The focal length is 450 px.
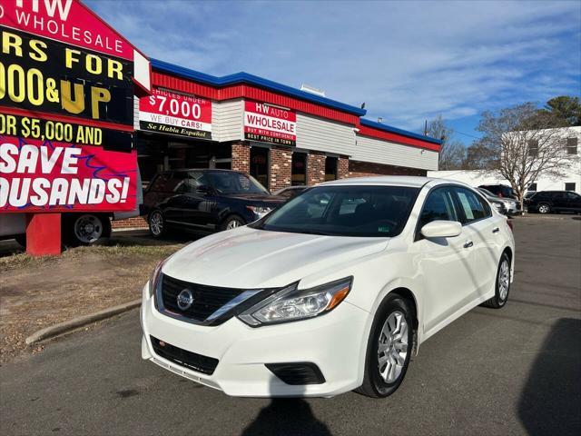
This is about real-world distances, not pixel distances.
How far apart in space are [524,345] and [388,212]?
188 centimetres

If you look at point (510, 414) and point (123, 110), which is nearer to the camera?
point (510, 414)

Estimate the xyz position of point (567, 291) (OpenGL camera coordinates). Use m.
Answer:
(3.99, -1.05, -6.49)

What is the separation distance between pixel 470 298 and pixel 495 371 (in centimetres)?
90

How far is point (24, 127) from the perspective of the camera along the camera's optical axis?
22.6 feet

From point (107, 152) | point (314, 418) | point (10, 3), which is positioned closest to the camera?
point (314, 418)

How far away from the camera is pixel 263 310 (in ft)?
8.78

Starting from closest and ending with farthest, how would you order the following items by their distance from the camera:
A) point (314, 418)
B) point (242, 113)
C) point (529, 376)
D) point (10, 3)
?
1. point (314, 418)
2. point (529, 376)
3. point (10, 3)
4. point (242, 113)

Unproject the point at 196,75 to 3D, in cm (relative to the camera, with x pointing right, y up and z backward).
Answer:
(-287, 433, -1377)

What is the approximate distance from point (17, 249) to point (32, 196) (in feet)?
6.08

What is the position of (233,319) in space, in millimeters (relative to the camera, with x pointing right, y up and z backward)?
(-337, -601, -2680)

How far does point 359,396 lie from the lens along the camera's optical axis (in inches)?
127

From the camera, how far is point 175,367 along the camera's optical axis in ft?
9.65

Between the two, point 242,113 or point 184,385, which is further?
point 242,113

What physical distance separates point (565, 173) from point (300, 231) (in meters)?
38.4

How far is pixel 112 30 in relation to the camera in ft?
26.0

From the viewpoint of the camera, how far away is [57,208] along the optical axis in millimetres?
7504

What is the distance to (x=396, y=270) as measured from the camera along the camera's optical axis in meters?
3.18

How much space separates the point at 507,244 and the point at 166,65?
10647 millimetres

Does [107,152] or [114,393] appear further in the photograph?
[107,152]

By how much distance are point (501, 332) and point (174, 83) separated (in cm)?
1145

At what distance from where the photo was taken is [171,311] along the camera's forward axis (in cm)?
301

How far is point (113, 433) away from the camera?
2789 millimetres
